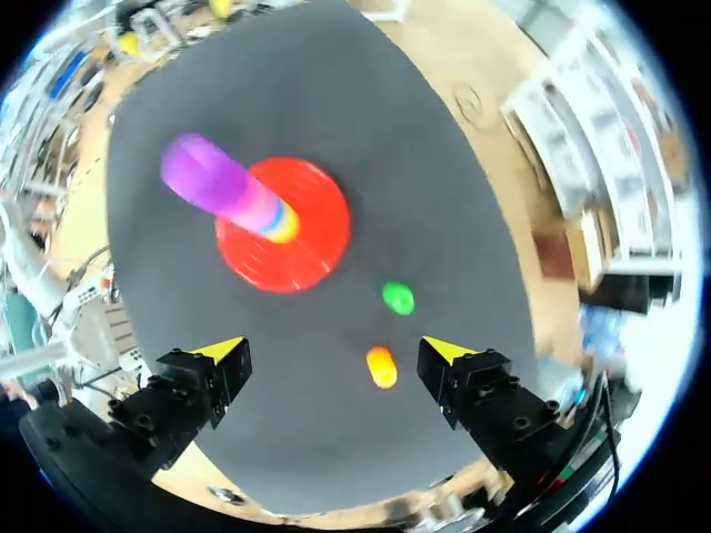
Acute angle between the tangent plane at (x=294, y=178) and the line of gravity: 87°
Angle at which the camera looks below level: 85°
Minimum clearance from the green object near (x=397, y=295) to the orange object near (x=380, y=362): 0.058 m
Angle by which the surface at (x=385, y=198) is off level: 0°
